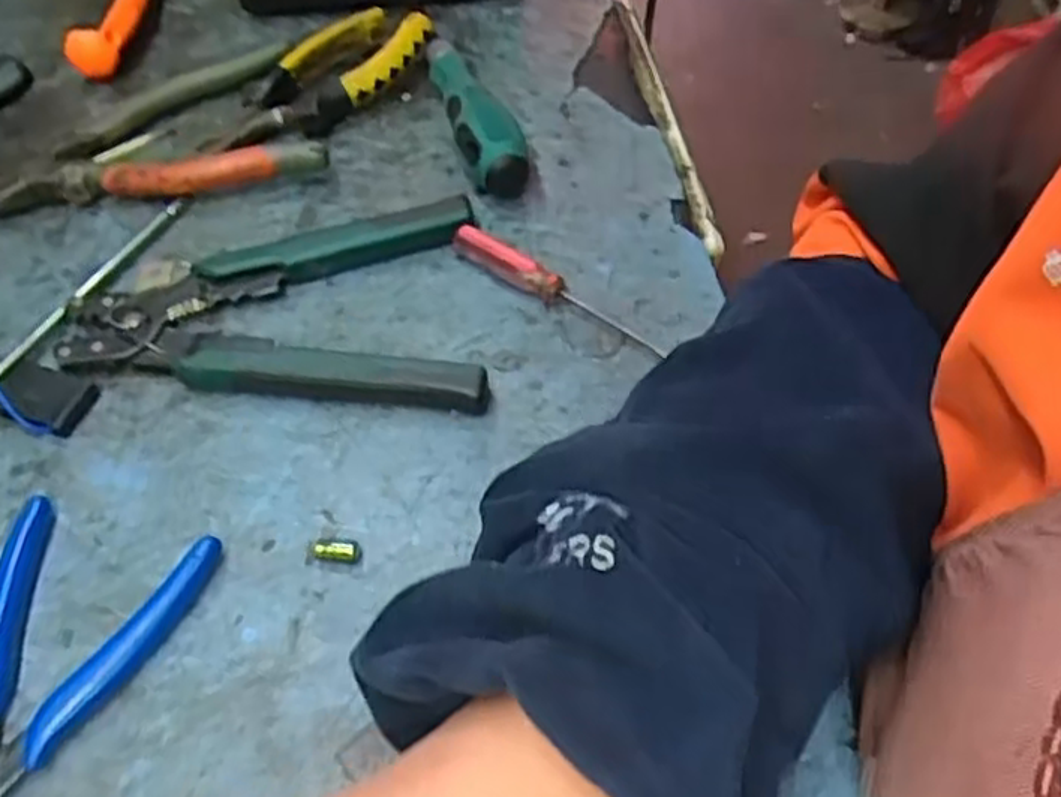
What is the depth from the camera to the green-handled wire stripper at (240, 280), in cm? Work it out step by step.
Opposite edges: (54, 352), (468, 200)
Physical span across the line of sight ≈ 19.3 cm
Span in pixels = √((468 - 54)² + (352 - 200)²) = 441 px
Focal length ≈ 990 px
Depth = focal length × physical span / span in pixels = 990 × 19.3 / 441 = 43.3 cm
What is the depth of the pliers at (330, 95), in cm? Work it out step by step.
Opposite edges: (222, 150), (421, 11)
Physical span across the line of sight ≈ 12.5 cm
Span in pixels = √((421 - 222)² + (150 - 11)²) = 243 px
Depth = focal length × physical span / span in pixels = 990 × 12.5 / 243 = 50.9 cm
